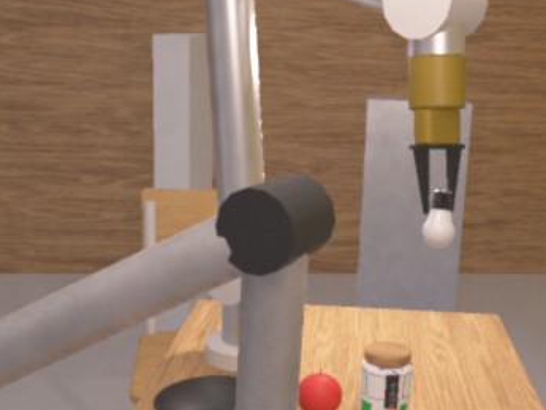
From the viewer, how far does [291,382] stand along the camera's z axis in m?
0.601

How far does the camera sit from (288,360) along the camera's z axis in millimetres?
594

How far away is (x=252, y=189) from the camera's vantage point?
55.8 cm

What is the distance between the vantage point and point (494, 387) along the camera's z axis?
4.111 ft

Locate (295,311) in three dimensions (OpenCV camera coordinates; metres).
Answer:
(0.016, 0.074, 0.588)

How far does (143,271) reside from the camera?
1.929ft

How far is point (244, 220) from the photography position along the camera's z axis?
56.5 cm

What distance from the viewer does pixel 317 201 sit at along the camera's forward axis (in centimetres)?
58.7

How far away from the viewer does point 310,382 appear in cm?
112.9

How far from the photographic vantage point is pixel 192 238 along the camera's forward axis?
584mm
